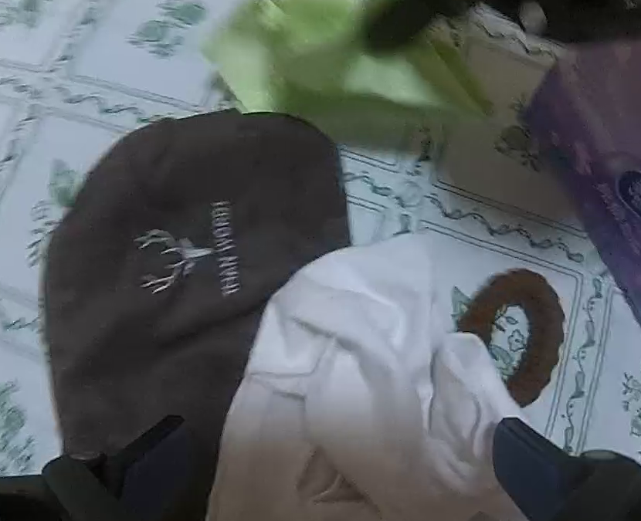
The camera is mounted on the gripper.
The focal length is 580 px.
<question>Between the point at (232, 58) and the point at (92, 37), how far is it?
1) 87 millimeters
2) 42 millimeters
3) 60 millimeters</question>
<answer>1) 87 millimeters</answer>
<question>Depth reading at the point at (99, 98)?
1) 155 millimeters
2) 234 millimeters</question>
<answer>2) 234 millimeters</answer>
<question>How much is the distance from the point at (99, 98) to the point at (540, 45)?
1) 108 millimeters
2) 208 millimeters
3) 400 millimeters</question>
<answer>2) 208 millimeters</answer>
<question>depth from camera for the point at (72, 503)
1) 44 millimeters
2) 78 millimeters</question>
<answer>2) 78 millimeters</answer>
<question>Could you estimate how far the point at (232, 58) is from the camera?
1) 208 millimeters
2) 99 millimeters
3) 22 millimeters
4) 47 millimeters</question>
<answer>1) 208 millimeters</answer>
